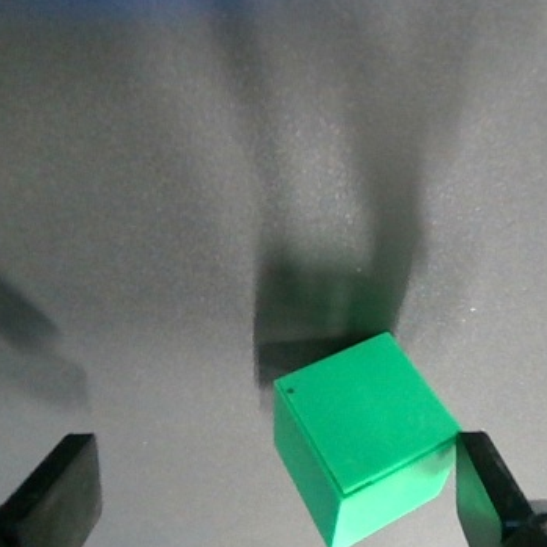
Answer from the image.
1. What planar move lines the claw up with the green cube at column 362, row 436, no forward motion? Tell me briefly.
Go 2.1 cm to the right and 1.8 cm up.
